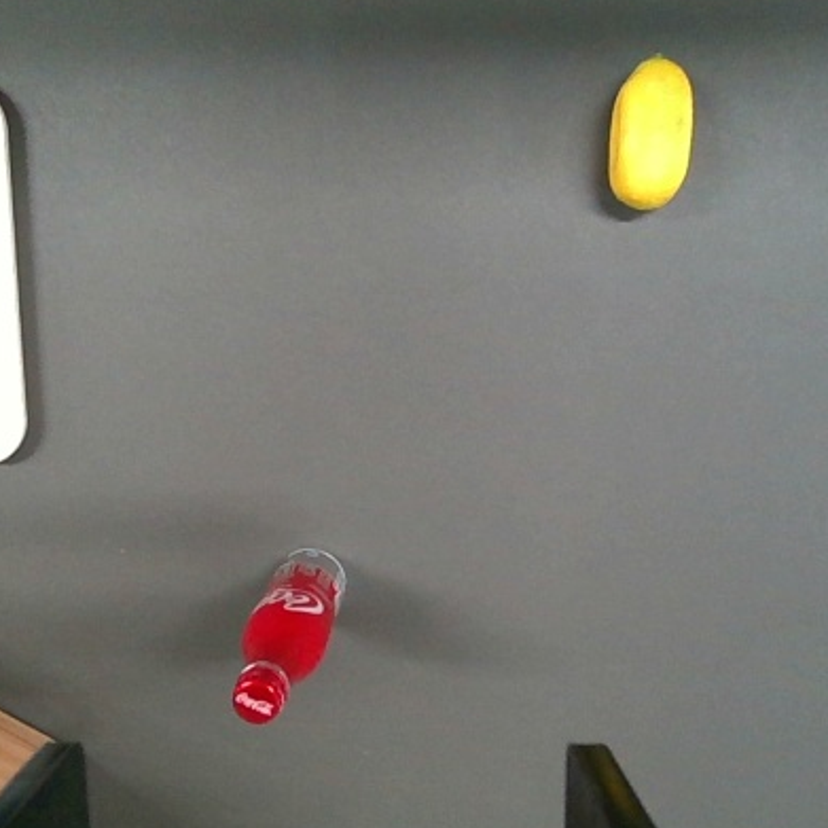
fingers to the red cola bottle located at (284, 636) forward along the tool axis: 13in
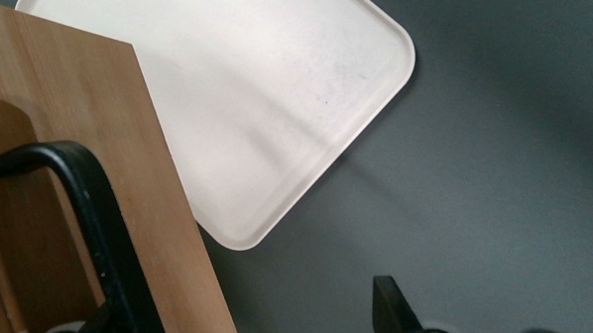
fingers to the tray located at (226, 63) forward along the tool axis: 9in
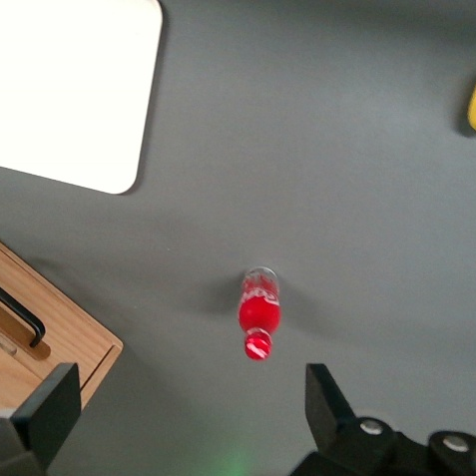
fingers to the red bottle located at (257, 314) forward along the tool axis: 11in
